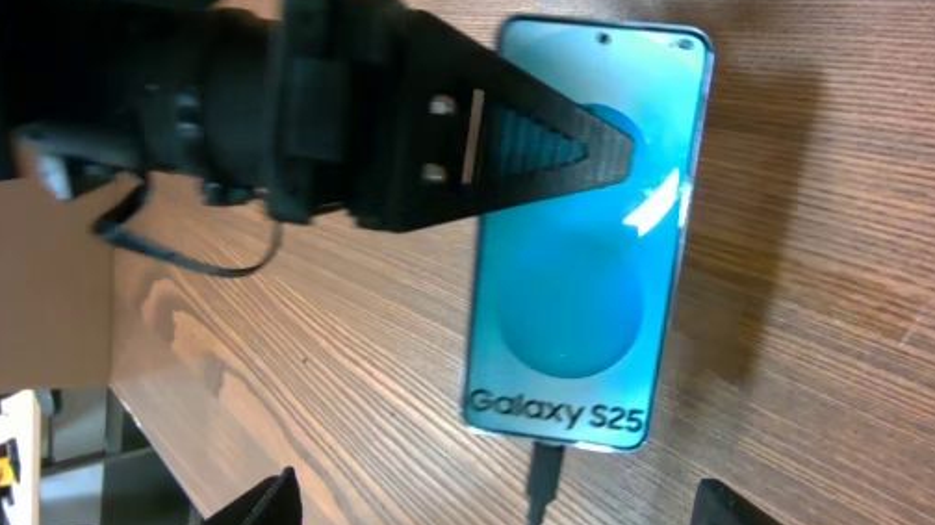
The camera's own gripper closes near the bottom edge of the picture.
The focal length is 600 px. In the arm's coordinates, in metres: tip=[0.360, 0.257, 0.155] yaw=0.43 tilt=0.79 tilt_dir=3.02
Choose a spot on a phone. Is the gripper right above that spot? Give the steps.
Phone: at (577, 251)
Where the gripper would land: (791, 367)
Gap right in the picture ≈ -0.047 m
Gap up in the picture ≈ 0.041 m
Picture right, in the arm's axes = (cos(yaw), sin(yaw)) = (cos(0.43), sin(0.43)) = (0.909, 0.417)
Picture up, in the arm's axes = (-sin(yaw), cos(yaw)) = (-0.417, 0.909)
Move = gap right · picture right + gap up · picture up = -0.047 · (0.909, 0.417) + 0.041 · (-0.417, 0.909) = (-0.060, 0.018) m
New position = tip + move = (0.360, 0.257) + (-0.060, 0.018) = (0.300, 0.275) m
Distance to move = √((-0.060)² + 0.018²) = 0.063 m
Lined up (within 0.02 m)? 0.063 ≥ 0.02, so no
